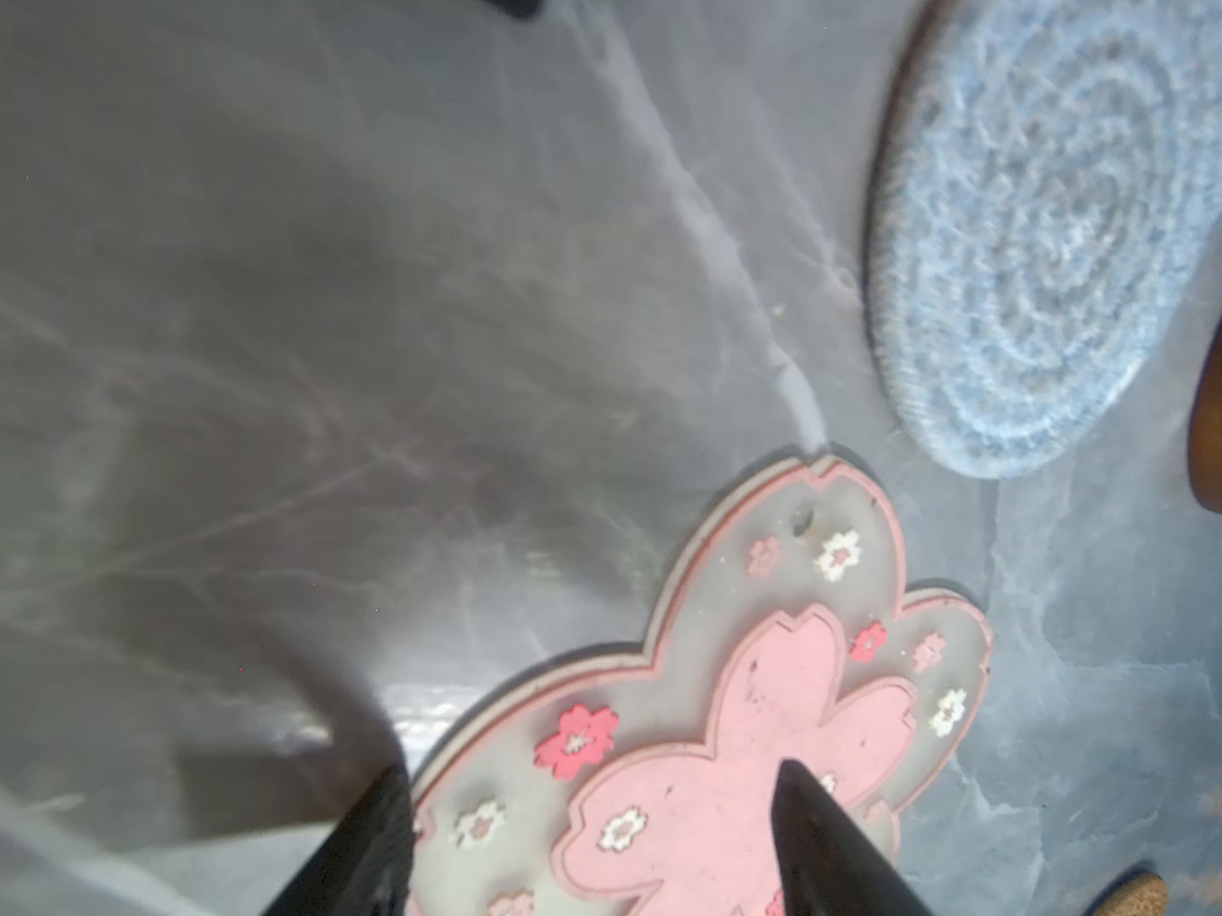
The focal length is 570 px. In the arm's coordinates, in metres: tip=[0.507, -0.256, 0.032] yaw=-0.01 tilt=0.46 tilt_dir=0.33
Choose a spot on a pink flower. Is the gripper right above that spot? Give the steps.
Pink flower: at (583, 740)
Where the gripper would land: (564, 733)
Error right in the picture ~ 0.004 m
Error up in the picture ~ -0.003 m
Picture right, in the arm's axes = (cos(yaw), sin(yaw)) = (cos(-0.01), sin(-0.01)) = (1.000, -0.010)
Picture up, in the arm's axes = (-sin(yaw), cos(yaw)) = (0.010, 1.000)
Move = error right * picture right + error up * picture up = 0.004 * (1.000, -0.010) + (-0.003) * (0.010, 1.000) = (0.004, -0.003) m
Target = tip + move = (0.507, -0.256) + (0.004, -0.003) = (0.511, -0.259) m
Distance to move = sqrt(0.004**2 + (-0.003)**2) = 0.005 m
Lined up (within 0.02 m)? 0.005 < 0.02, so yes
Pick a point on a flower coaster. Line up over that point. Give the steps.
Flower coaster: at (594, 839)
Where the gripper would land: (564, 733)
Error right in the picture ~ 0.005 m
Error up in the picture ~ -0.028 m
Picture right, in the arm's axes = (cos(yaw), sin(yaw)) = (cos(-0.01), sin(-0.01)) = (1.000, -0.010)
Picture up, in the arm's axes = (-sin(yaw), cos(yaw)) = (0.010, 1.000)
Move = error right * picture right + error up * picture up = 0.005 * (1.000, -0.010) + (-0.028) * (0.010, 1.000) = (0.005, -0.028) m
Target = tip + move = (0.507, -0.256) + (0.005, -0.028) = (0.512, -0.284) m
Distance to move = sqrt(0.005**2 + (-0.028)**2) = 0.028 m
Lined up to begin with (within 0.02 m)? 0.028 >= 0.02, so no
